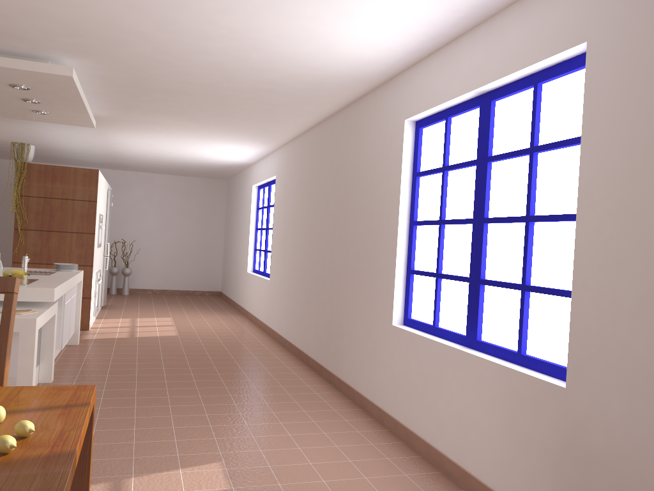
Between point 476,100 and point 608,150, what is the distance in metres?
1.19

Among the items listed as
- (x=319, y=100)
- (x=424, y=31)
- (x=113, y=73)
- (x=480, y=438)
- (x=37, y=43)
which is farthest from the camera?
(x=319, y=100)

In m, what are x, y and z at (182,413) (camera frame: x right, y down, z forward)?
(-1.01, 1.17, 3.95)

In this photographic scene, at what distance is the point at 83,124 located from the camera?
19.9ft

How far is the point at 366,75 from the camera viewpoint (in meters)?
4.17

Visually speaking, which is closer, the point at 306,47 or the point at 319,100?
the point at 306,47

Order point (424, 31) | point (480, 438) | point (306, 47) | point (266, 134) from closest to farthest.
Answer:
point (480, 438) → point (424, 31) → point (306, 47) → point (266, 134)

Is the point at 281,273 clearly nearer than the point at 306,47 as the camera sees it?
No

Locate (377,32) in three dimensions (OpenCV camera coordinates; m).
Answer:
(0.30, -1.25, 3.32)

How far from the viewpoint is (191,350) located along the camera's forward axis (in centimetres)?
620

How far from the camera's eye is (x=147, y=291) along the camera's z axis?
11.7 metres

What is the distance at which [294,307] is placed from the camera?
6450 millimetres

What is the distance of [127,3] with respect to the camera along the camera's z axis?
3.12 meters

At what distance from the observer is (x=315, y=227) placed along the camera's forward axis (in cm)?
583

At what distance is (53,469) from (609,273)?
1945mm

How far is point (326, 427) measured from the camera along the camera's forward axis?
3.85 metres

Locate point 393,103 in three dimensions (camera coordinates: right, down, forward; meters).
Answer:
(0.49, -1.04, 4.15)

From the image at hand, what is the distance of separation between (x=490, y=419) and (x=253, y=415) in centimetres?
184

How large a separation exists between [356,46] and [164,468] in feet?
8.90

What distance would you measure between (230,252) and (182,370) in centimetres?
616

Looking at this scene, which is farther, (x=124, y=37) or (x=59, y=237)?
(x=59, y=237)

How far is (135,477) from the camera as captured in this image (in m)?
2.88

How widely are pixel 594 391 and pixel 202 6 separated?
2.70 metres
